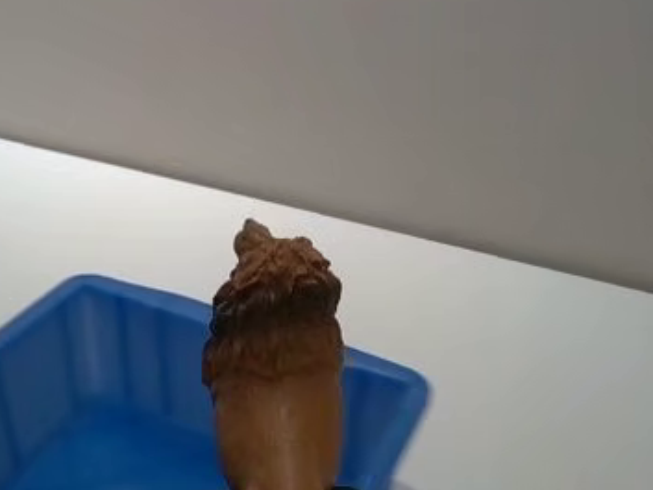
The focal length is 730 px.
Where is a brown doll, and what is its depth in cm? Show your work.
Pixel: (274, 365)
Endpoints: (217, 441), (341, 441)
Size in pixels = 341 - 217 = 124 px
Real size ≈ 2.8 cm
Distance = focal length · real size / size in pixels = 730 · 2.8 / 124 = 16.5 cm
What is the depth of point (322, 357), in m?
0.165
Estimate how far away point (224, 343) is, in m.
0.166
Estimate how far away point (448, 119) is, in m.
0.506
